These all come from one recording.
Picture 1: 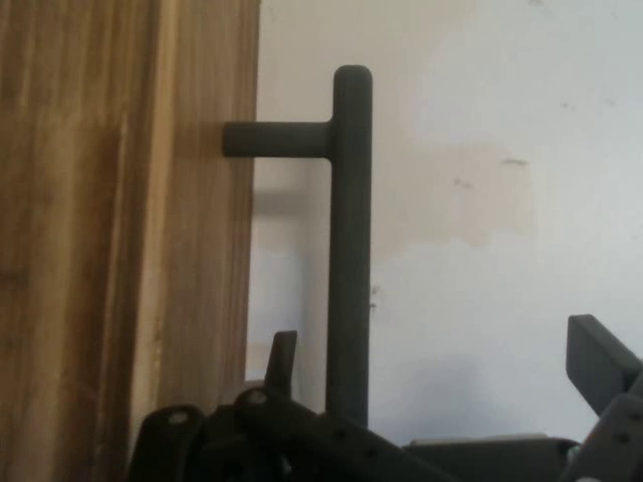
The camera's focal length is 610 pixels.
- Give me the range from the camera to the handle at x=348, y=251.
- Its depth is about 22 centimeters.
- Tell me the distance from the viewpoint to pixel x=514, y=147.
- I'd say 28 centimeters.
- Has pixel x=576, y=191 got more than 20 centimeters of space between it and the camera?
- Yes
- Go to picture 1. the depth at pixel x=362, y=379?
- That's 21 centimeters.
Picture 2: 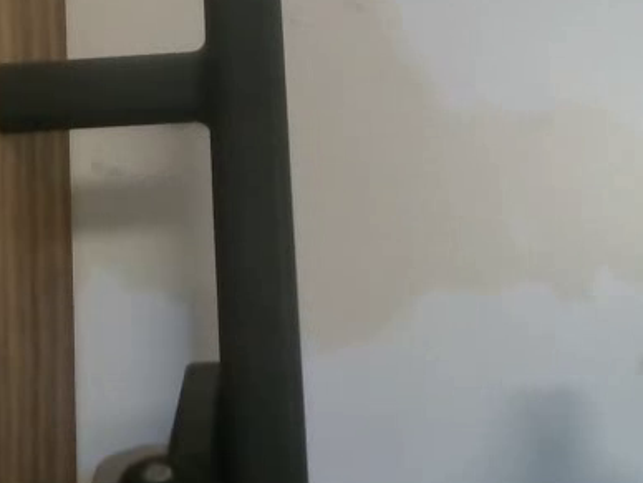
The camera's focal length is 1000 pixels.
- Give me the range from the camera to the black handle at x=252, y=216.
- Maybe 17 centimeters.
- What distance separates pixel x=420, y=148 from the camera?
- Its depth is about 25 centimeters.
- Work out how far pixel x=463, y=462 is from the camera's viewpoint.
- I'd say 24 centimeters.
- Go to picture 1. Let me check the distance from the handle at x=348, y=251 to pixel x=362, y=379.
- It comes to 5 centimeters.
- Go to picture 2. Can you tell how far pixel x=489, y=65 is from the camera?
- It's 25 centimeters away.
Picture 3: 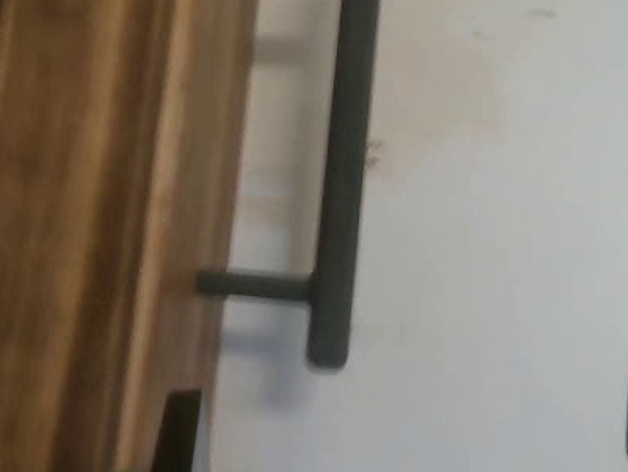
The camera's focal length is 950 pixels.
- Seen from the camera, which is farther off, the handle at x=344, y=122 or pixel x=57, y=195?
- The handle at x=344, y=122 is deeper.
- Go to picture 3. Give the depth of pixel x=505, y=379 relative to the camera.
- The depth is 38 centimeters.
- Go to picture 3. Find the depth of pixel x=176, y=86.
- Estimated at 28 centimeters.
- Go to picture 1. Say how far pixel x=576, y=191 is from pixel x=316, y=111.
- Around 12 centimeters.
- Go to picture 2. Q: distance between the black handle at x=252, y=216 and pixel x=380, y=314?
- Roughly 8 centimeters.
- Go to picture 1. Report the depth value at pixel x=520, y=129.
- About 28 centimeters from the camera.
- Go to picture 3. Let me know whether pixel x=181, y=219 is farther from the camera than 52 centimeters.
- No
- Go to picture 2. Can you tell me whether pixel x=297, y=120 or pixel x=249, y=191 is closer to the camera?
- Pixel x=249, y=191, I think.
